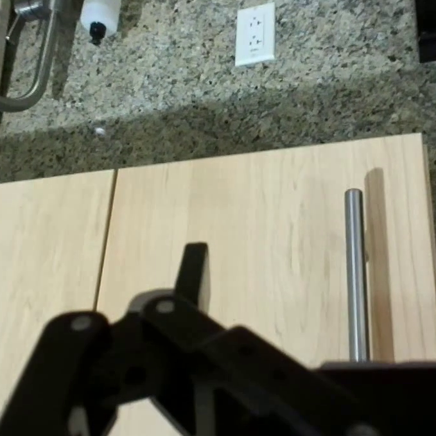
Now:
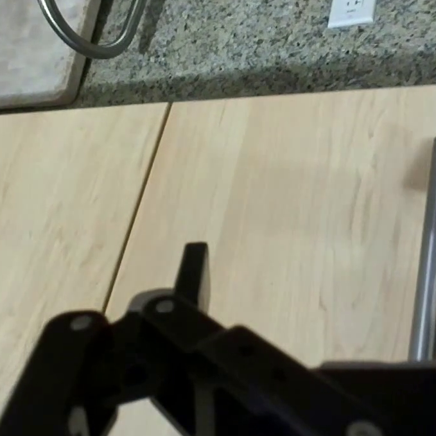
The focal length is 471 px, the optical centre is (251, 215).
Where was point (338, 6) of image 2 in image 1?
[242, 46]
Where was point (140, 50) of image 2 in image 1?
[54, 96]
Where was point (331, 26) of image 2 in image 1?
[237, 64]
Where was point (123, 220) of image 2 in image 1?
[90, 282]
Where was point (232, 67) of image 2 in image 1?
[151, 108]
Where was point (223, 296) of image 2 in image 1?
hidden
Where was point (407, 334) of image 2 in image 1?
[346, 344]
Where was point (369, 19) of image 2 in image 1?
[271, 56]
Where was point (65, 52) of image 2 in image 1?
out of view
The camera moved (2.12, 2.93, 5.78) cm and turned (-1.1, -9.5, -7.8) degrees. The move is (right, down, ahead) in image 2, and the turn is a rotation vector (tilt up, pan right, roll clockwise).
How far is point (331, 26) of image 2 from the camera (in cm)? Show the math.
Same point in image 1: (237, 64)
Lens distortion: small
Without the rotation = (237, 64) rotated by (1.1, 9.5, 7.8) degrees = (337, 57)
Disparity in y = 57 - 26 = 31 px
Pixels from centre = 57 - 215 = -158 px
Depth = (focal length * move down - pixels from centre * move ahead) / disparity = (471 * 2.93 - (-158) * 5.78) / 31 = (1380.03 - (-913.24)) / 31 = 2293.27 / 31 = 74.0 cm
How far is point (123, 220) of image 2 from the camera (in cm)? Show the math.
Same point in image 1: (90, 282)
Lens distortion: small
Without the rotation = (90, 282) rotated by (1.1, 9.5, 7.8) degrees = (167, 254)
Disparity in x = 167 - 123 = 44 px
Pixels from centre = 167 - 251 = -84 px
Depth = (focal length * move right - pixels from centre * move ahead) / disparity = (471 * 2.12 - (-84) * 5.78) / 44 = (998.52 - (-485.52)) / 44 = 1484.04 / 44 = 33.7 cm
